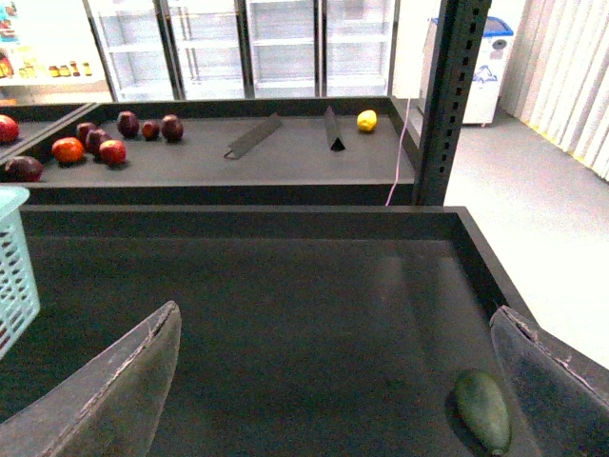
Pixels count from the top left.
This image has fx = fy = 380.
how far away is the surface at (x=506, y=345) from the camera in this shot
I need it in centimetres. 9.4 cm.
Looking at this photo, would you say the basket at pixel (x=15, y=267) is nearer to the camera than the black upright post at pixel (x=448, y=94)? Yes.
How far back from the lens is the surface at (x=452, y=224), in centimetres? 76.9 cm.
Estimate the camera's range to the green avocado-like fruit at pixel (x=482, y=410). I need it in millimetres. 445 mm.
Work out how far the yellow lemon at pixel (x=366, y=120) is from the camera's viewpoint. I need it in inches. 51.0 in.
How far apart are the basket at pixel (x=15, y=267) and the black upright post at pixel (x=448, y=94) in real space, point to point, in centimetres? 70.8 cm.
